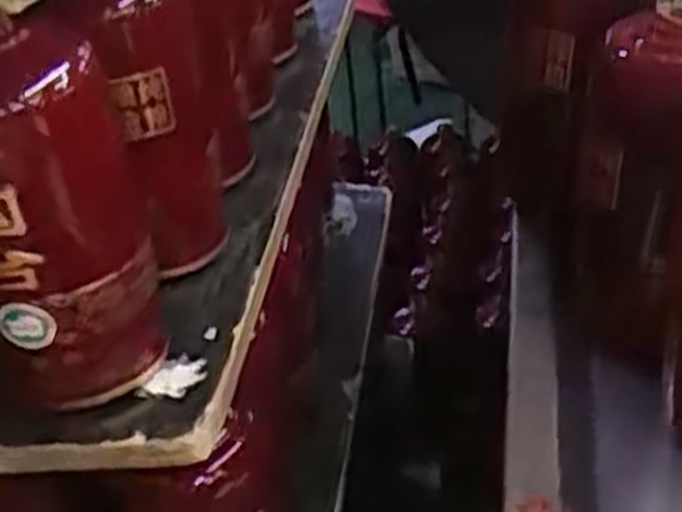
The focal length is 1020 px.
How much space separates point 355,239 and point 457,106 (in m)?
1.002

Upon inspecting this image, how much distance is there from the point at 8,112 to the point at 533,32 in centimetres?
36.5

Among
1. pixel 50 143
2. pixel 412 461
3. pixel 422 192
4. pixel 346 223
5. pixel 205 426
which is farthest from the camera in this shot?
pixel 422 192

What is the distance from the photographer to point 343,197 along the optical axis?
1.015 m

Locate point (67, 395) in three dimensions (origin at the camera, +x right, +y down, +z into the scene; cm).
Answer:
(-12.3, 6.3, 48.3)

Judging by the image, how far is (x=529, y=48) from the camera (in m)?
0.676

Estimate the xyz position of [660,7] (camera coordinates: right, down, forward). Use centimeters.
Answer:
(15.0, -11.7, 46.3)

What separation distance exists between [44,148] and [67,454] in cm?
14.0

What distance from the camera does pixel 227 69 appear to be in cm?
61.3

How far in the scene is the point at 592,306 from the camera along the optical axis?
54.6cm

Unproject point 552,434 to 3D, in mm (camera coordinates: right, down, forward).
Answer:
(121, 102, 571)

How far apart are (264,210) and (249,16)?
129 mm

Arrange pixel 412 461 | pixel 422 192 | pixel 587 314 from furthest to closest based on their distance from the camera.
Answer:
pixel 422 192 > pixel 412 461 > pixel 587 314

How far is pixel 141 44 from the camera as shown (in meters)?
0.509

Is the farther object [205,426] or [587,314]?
[587,314]

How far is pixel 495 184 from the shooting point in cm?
144.3

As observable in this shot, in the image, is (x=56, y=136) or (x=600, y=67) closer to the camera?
(x=56, y=136)

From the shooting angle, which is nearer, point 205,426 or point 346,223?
point 205,426

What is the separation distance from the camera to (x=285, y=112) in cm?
70.6

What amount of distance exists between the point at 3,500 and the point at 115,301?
18.0 centimetres

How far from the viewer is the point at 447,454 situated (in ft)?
4.399

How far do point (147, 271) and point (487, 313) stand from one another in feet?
2.632

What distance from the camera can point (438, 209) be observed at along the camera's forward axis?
1.474 meters
